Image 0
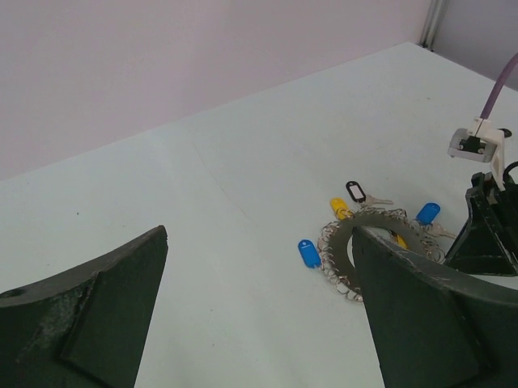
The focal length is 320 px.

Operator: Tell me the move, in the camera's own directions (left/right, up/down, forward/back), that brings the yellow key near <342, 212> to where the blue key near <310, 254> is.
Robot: left: 60 mm, down: 59 mm, back: 52 mm
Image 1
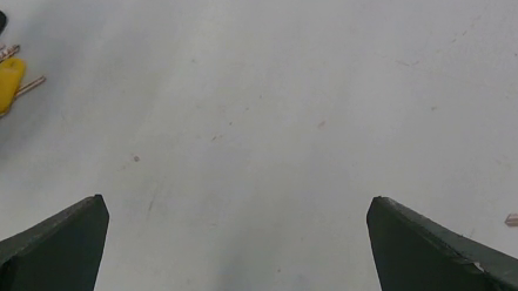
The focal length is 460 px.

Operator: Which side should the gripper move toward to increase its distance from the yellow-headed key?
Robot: right
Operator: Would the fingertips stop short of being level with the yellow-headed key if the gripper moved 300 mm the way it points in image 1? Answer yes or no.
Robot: no
